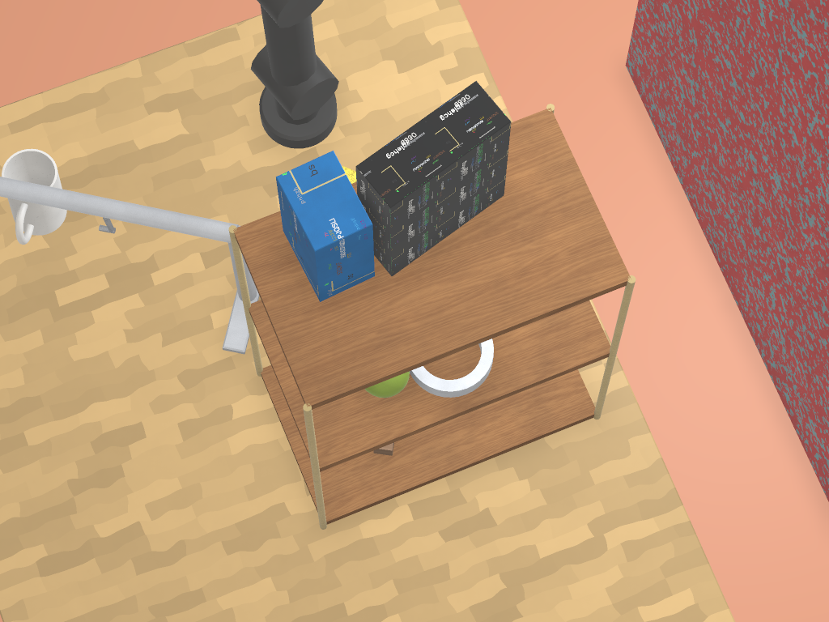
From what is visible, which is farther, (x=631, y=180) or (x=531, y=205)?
(x=631, y=180)

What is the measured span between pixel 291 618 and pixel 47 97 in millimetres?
799

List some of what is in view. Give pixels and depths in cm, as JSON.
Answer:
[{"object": "box", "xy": [326, 225], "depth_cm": 254.2}]

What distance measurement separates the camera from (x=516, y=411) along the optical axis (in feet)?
10.42

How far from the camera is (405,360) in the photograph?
2.66 m

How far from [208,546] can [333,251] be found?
2.303 ft

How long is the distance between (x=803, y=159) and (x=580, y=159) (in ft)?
2.46

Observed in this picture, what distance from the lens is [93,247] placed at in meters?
3.27

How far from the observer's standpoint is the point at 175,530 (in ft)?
10.30

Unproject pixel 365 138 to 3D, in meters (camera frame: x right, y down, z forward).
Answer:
(-0.067, -0.235, 3.318)

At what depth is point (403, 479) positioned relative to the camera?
10.319 ft

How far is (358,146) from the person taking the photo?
3.31 meters

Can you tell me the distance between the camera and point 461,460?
3.15m

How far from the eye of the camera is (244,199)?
3.29 metres

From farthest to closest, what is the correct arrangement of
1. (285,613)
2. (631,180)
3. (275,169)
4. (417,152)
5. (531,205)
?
(631,180) → (275,169) → (285,613) → (531,205) → (417,152)

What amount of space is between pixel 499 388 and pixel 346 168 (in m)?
0.48

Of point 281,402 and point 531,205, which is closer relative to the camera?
point 531,205

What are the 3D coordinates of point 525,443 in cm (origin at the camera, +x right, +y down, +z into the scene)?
(14.3, 17.2, 316.8)
